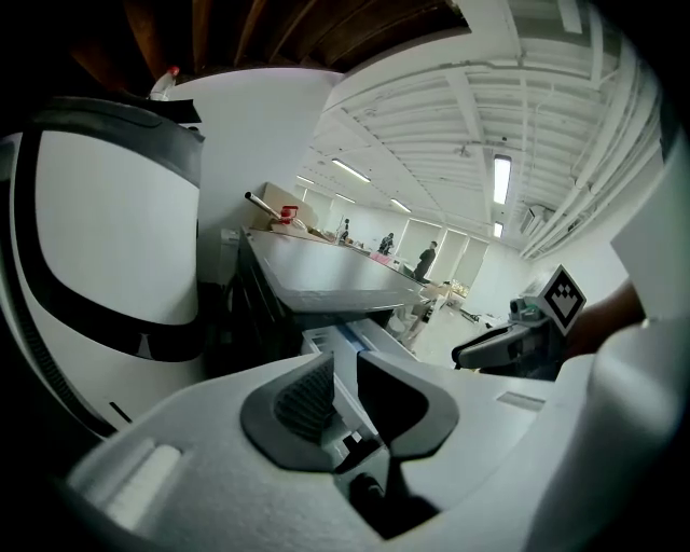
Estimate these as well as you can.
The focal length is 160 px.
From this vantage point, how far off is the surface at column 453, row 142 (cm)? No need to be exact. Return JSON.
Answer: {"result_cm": 151}
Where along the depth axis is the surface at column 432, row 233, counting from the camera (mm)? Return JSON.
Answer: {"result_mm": 4980}
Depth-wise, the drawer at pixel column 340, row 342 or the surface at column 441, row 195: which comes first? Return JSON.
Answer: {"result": "drawer at pixel column 340, row 342"}
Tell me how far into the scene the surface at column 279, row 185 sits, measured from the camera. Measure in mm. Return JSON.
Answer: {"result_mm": 1377}
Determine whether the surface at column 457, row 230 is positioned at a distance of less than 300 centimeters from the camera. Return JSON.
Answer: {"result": false}
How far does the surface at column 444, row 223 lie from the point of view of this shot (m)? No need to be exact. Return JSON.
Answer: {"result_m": 4.78}
